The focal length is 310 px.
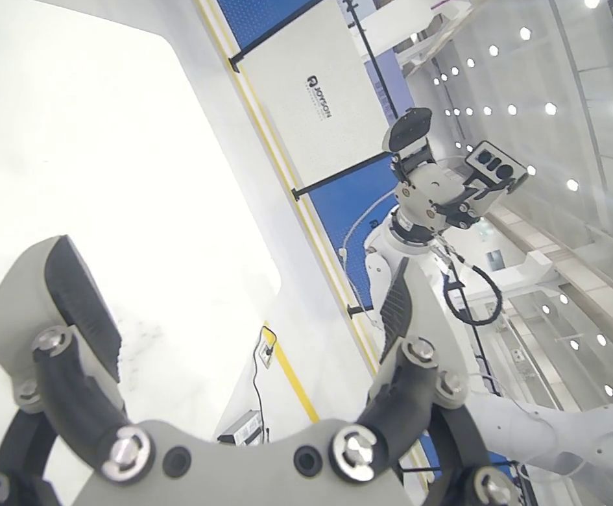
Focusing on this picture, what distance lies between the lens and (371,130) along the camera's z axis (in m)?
2.92

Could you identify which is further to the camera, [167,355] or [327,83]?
[327,83]

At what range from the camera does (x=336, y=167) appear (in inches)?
123.25

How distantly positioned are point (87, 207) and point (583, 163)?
7558 mm

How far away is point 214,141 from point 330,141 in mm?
2557

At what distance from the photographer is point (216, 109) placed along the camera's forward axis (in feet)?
7.44

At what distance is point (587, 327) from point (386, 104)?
5721 millimetres

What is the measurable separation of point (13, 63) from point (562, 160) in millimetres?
7953

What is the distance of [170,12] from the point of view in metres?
2.06

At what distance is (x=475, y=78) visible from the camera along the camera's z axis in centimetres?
729.8

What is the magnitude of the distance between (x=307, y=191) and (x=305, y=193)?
0.112 ft

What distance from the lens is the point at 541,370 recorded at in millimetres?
5962

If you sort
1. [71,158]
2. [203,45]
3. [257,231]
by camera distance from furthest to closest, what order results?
[203,45] → [257,231] → [71,158]

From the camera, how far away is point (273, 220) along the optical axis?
8.619 ft

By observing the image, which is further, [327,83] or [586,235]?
[586,235]

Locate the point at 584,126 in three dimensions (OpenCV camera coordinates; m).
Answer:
(4.624, -2.096, 5.551)

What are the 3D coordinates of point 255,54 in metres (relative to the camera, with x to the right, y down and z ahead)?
(-0.457, -1.830, 2.745)

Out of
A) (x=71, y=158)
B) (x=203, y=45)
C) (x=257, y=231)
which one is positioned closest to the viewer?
(x=71, y=158)

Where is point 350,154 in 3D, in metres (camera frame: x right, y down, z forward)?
(0.417, -0.940, 3.055)

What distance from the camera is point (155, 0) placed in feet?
6.24

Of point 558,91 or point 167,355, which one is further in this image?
point 558,91

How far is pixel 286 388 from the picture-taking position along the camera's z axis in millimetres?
2006

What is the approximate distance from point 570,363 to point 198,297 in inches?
303.01
